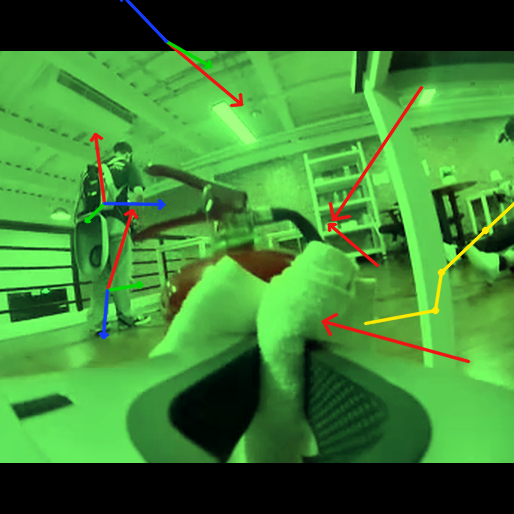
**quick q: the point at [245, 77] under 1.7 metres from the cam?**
No

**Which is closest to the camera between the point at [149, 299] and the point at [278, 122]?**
The point at [149, 299]

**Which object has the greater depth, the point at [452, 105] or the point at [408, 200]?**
The point at [452, 105]

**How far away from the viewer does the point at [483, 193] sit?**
Approx. 2.66 metres

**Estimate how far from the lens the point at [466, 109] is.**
Approx. 2.86 metres

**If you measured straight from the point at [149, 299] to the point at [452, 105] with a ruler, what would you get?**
Approx. 6.45 metres

